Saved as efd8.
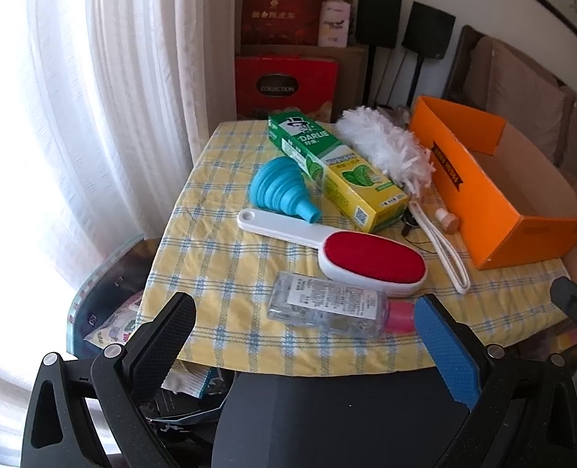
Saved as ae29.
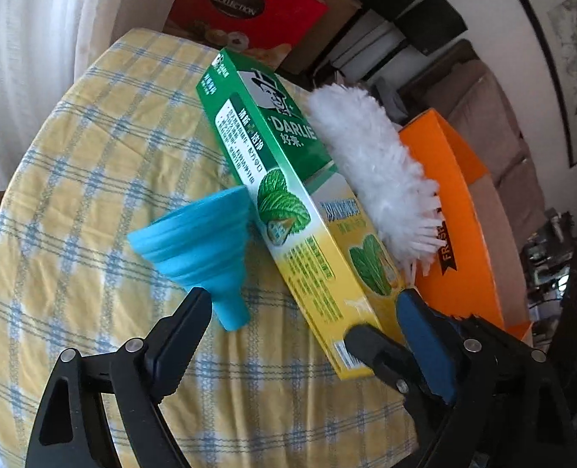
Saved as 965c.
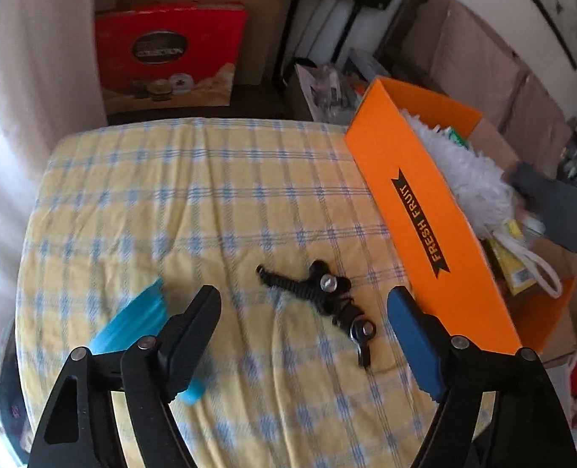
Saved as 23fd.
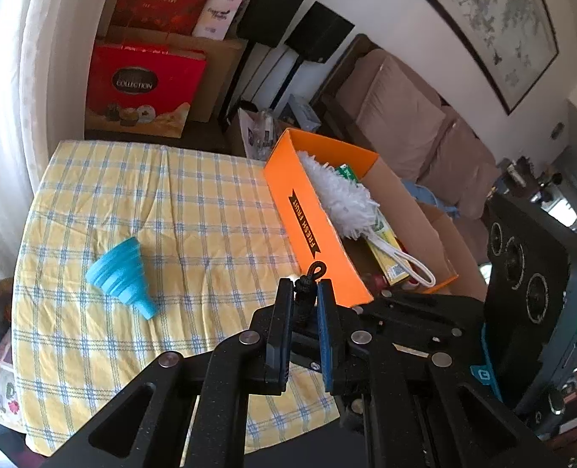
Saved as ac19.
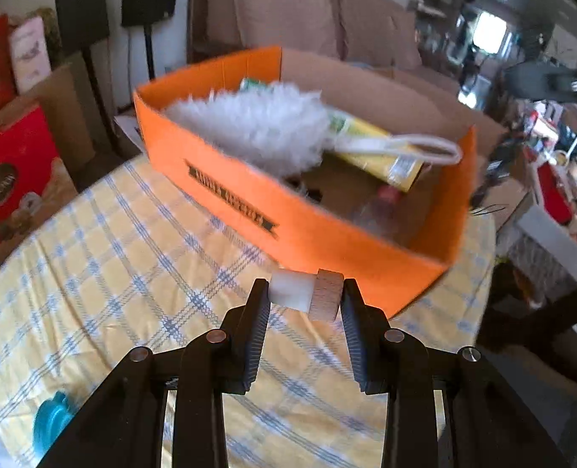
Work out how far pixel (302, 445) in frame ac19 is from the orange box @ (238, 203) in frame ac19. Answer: 18.2 centimetres
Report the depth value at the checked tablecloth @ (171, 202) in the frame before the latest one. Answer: 30.7 centimetres
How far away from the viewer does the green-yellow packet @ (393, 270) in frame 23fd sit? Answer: 36.1 centimetres
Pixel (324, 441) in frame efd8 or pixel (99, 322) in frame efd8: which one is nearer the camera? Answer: pixel (324, 441) in frame efd8
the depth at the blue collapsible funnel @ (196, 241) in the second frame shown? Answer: 10.2 centimetres
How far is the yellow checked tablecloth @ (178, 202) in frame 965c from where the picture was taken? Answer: 20.2 centimetres
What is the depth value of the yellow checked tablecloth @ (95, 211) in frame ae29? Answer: 11.9 centimetres
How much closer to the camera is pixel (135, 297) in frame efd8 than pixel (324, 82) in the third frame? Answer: 12.8 centimetres
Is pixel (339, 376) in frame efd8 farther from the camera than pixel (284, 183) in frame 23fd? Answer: no
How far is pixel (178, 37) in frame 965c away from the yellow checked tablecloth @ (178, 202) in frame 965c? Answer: 37.4 centimetres
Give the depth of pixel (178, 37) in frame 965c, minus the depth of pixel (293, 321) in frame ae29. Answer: 18.2 centimetres
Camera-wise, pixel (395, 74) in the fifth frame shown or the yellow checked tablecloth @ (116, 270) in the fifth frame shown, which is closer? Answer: the yellow checked tablecloth @ (116, 270) in the fifth frame shown
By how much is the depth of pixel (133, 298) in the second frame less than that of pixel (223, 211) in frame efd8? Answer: 18.0 centimetres
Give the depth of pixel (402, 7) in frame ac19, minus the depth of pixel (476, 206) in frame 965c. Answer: 104.1 centimetres
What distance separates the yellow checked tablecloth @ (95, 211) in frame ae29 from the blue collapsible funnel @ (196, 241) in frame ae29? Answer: 7.6 centimetres
